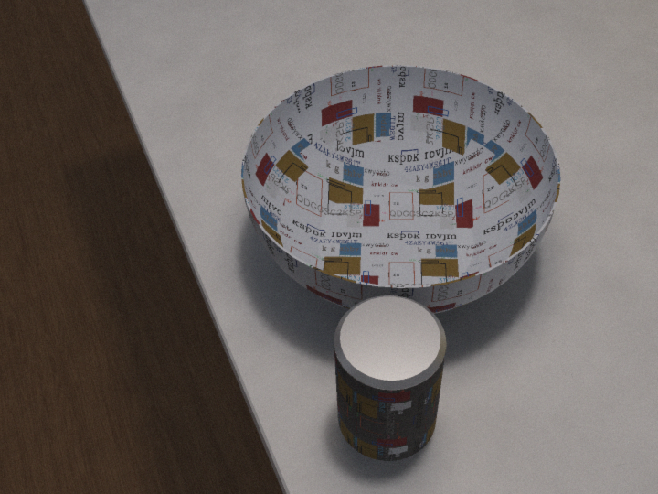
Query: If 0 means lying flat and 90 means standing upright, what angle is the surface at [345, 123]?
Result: 62°
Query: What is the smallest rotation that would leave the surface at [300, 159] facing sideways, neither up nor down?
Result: 37°
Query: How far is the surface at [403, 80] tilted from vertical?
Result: 6°
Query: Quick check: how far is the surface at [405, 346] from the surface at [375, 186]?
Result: 27.1 centimetres
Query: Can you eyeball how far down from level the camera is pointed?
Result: 50°
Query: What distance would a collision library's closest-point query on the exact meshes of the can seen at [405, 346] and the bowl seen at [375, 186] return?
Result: 1.1 centimetres
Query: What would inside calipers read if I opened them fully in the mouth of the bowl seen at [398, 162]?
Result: 25.1 centimetres
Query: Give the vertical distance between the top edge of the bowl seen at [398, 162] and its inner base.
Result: 9.4 centimetres
